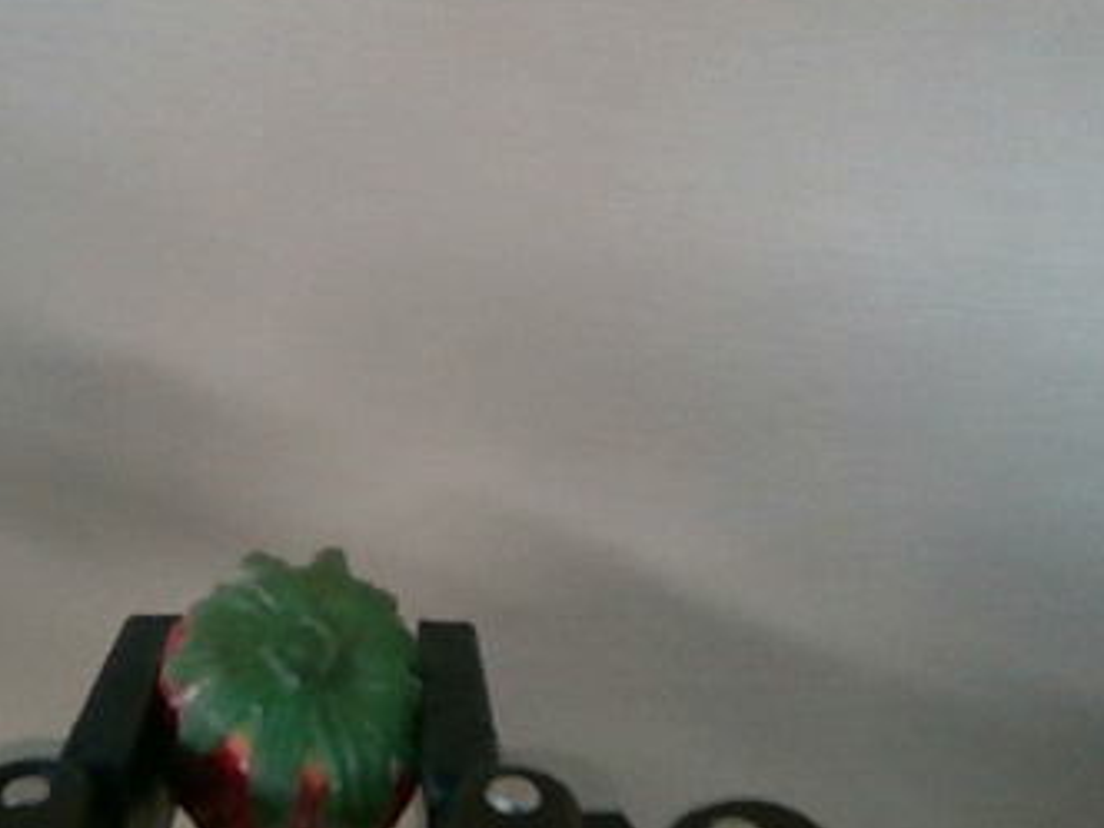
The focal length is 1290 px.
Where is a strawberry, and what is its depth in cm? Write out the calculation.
Position in the image: (290, 709)
Edge pixels: (172, 716), (421, 705)
Apparent size = √((421 - 172)² + (716 - 705)²) = 249 px
Actual size ≈ 2.6 cm
Depth = focal length · actual size / apparent size = 1290 · 2.6 / 249 = 13.5 cm
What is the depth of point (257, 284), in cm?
22.2
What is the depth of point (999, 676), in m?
0.222
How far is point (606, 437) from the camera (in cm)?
22.1
